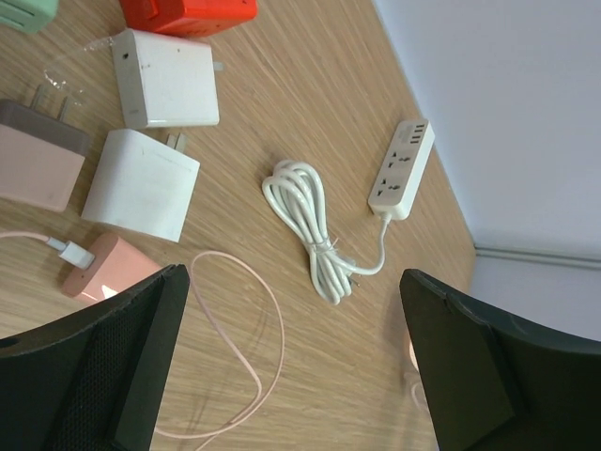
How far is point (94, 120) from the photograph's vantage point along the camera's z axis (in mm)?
219

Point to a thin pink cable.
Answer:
(279, 313)

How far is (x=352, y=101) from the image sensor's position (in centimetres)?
44.5

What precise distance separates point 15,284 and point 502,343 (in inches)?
9.00

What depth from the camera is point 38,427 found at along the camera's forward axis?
0.07 meters

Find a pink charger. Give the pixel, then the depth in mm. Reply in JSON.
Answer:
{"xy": [99, 267], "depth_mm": 203}

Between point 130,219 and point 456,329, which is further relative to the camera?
point 130,219

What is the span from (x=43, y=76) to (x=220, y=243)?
0.524 ft

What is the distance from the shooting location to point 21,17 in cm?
17.3

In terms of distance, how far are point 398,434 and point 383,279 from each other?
12.47 inches

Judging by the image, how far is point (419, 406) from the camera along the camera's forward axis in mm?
733

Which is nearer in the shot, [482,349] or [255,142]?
[482,349]

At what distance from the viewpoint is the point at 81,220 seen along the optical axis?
0.22m

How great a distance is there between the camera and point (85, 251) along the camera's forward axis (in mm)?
206

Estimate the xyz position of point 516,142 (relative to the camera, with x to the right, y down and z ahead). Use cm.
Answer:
(36.1, -14.3, 61.4)

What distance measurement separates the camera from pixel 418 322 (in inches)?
5.03

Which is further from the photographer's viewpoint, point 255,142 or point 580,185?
point 580,185

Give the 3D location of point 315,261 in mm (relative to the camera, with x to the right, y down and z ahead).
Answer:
(15, 35, 381)

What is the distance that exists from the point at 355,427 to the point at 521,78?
1.773 ft
